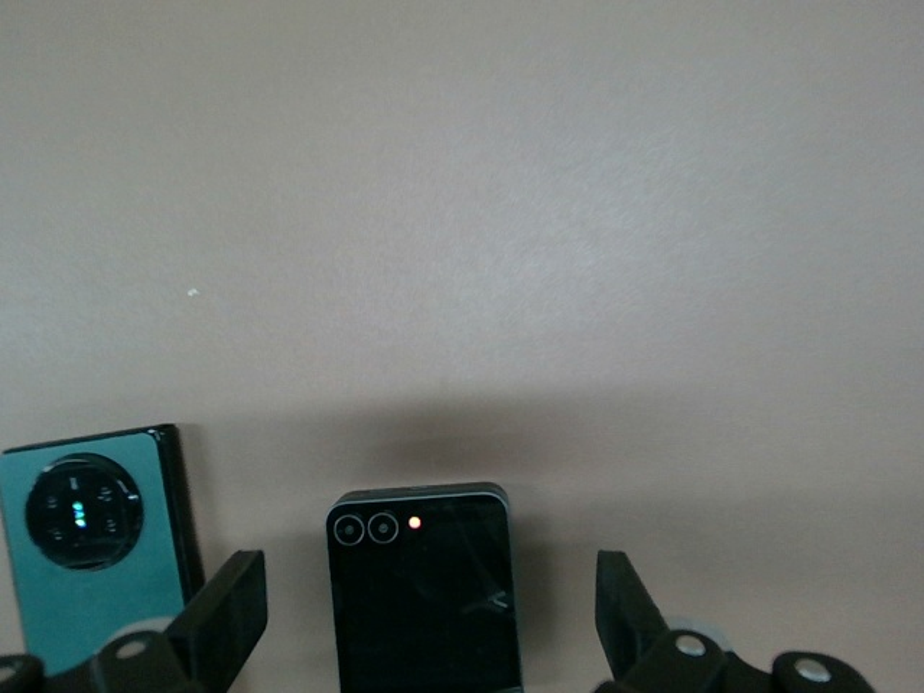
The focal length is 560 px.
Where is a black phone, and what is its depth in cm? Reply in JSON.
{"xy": [422, 556], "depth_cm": 21.3}
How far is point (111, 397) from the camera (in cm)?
23.5
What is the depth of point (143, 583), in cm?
22.4
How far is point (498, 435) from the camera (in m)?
0.228
